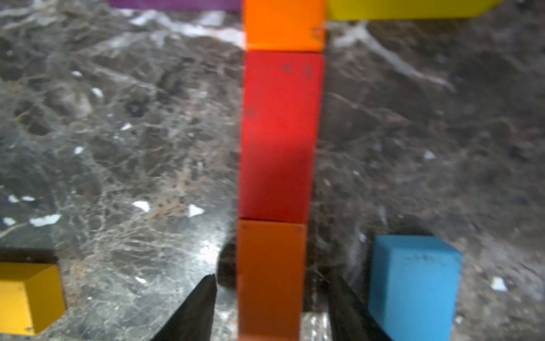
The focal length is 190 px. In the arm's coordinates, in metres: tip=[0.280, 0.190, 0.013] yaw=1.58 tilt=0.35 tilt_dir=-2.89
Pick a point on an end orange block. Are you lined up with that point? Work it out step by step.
End orange block: at (270, 278)
Where the gripper would land: (271, 284)
Error right in the image ≈ 0.000 m
Error up in the image ≈ 0.010 m
Image right, in the arm's axes = (cos(yaw), sin(yaw)) = (cos(1.58), sin(1.58)) = (-0.009, 1.000)
Image up, in the arm's axes = (-sin(yaw), cos(yaw)) = (-1.000, -0.009)
Move = error right × image right + error up × image up = 0.000 × (-0.009, 1.000) + 0.010 × (-1.000, -0.009) = (-0.010, 0.000) m
New position = tip + move = (0.280, 0.190) + (-0.010, 0.000) = (0.270, 0.190) m
Distance to move = √((-0.010)² + 0.000²) = 0.010 m
Lined up (within 0.02 m)? 0.010 < 0.02, so yes
